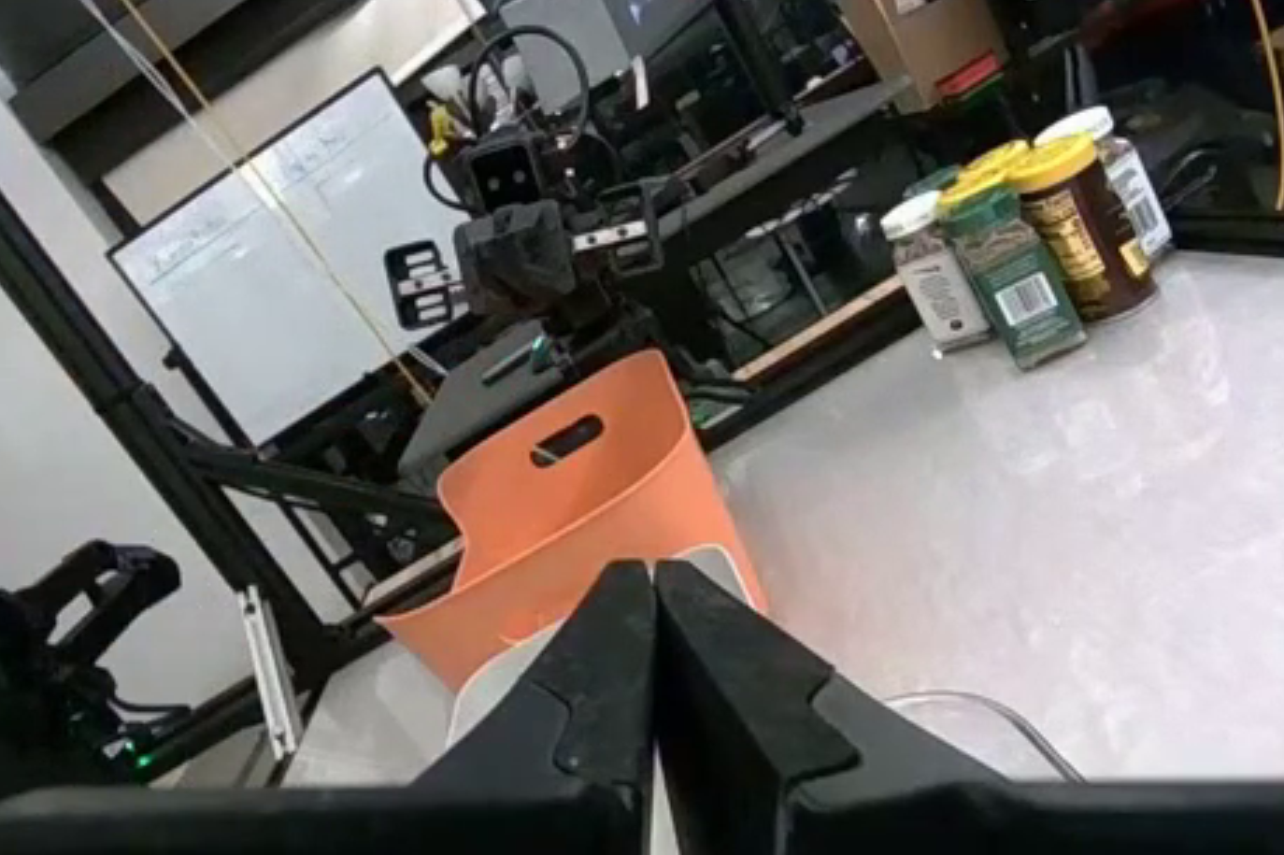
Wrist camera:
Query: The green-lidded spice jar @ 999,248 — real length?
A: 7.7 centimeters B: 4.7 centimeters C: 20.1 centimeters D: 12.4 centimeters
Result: D
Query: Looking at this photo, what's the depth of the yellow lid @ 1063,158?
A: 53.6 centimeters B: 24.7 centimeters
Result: A
